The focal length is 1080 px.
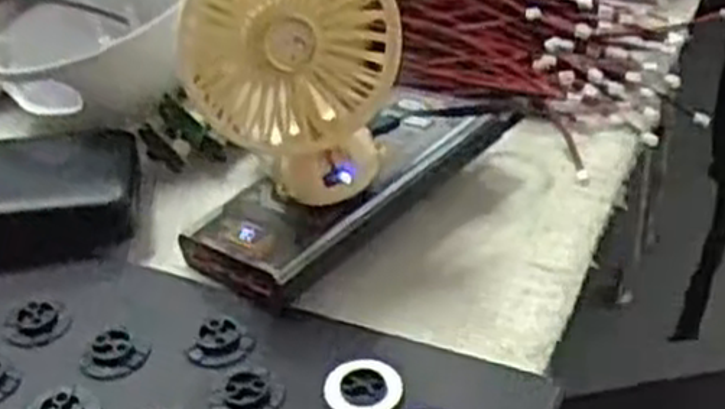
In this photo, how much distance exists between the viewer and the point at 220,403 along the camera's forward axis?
0.403 metres

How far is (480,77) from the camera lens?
563 millimetres

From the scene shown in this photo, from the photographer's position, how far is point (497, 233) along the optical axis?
1.617 feet

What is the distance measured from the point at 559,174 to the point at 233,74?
0.180 metres

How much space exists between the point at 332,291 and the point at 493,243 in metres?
0.082

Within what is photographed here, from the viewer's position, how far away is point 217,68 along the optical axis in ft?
1.381

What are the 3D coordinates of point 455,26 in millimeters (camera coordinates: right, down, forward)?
(50, -95, 581)

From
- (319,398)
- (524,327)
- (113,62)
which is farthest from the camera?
(113,62)

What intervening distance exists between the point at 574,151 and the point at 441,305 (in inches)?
5.29

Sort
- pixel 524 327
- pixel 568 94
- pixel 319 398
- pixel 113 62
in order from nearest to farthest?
1. pixel 319 398
2. pixel 524 327
3. pixel 113 62
4. pixel 568 94

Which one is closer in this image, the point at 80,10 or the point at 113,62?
the point at 113,62

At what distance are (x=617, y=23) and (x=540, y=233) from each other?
16.4cm

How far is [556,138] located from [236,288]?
19.0cm

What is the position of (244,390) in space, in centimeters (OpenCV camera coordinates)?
(-4.4, 7.0, 40.6)

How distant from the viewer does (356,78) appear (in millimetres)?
446

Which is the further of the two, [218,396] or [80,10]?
[80,10]

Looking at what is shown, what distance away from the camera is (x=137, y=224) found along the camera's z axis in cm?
47.9

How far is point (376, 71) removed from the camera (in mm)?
442

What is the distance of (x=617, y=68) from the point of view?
1.895 ft

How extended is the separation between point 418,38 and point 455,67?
0.083 feet

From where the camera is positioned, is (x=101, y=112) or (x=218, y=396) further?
(x=101, y=112)

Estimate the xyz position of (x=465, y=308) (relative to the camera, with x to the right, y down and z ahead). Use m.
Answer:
(0.043, 0.043, 0.450)

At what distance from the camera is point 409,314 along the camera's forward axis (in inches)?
17.33
